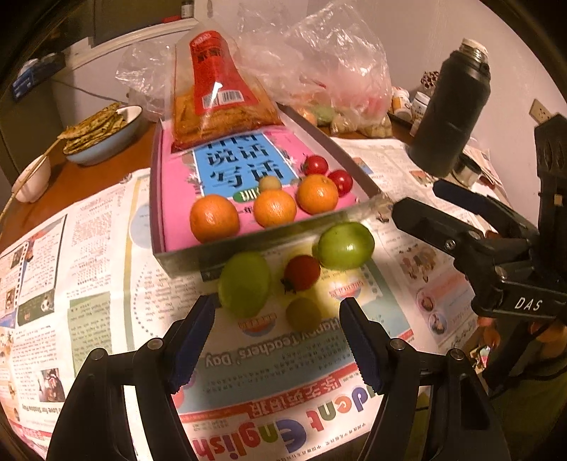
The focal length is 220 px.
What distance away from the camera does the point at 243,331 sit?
160 millimetres

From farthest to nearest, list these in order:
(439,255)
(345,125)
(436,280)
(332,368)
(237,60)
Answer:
(345,125) → (237,60) → (439,255) → (436,280) → (332,368)

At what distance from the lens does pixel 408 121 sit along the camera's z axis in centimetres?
45.0

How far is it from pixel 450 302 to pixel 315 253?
17.2 cm

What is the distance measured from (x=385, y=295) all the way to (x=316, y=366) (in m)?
0.095

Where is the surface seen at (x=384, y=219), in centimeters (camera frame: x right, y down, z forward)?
(12.8, -2.8, 24.5)

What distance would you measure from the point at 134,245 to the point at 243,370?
0.163 meters

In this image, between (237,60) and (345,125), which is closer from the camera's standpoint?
(237,60)

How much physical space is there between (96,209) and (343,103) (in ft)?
1.427

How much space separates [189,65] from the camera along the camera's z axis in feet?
0.808

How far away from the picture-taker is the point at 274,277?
19.0 cm

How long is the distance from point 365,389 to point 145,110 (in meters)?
0.548

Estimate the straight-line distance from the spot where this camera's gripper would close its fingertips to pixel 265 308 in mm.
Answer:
48

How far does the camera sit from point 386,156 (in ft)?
1.126

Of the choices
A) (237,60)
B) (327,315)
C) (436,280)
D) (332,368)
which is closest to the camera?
(332,368)

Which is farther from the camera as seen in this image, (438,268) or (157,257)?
(438,268)

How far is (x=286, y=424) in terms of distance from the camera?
11.7 cm

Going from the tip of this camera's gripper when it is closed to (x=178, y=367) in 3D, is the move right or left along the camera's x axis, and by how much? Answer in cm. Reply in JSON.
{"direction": "left", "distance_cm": 3.7}

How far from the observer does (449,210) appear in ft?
0.906

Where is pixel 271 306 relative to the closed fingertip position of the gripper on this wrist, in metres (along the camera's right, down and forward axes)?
(-0.006, 0.018, 0.044)

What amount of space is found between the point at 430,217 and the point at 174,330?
0.132 m

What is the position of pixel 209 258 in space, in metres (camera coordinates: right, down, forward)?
(-0.058, 0.013, 0.173)

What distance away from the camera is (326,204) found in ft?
0.662

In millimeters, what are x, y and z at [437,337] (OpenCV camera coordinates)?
(158, 95, 162)

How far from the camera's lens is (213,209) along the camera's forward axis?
6.48 inches

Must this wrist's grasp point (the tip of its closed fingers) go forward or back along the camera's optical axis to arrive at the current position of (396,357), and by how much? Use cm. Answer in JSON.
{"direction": "back", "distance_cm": 6.6}

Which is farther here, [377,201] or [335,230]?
[377,201]
